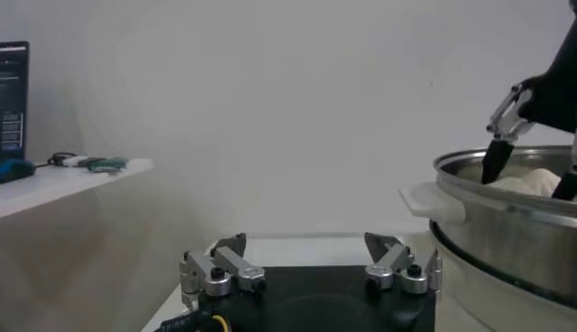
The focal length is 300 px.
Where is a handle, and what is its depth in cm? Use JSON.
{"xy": [429, 203], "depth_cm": 27.8}
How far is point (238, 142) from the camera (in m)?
0.663
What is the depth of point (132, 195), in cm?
71.6
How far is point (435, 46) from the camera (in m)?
0.580
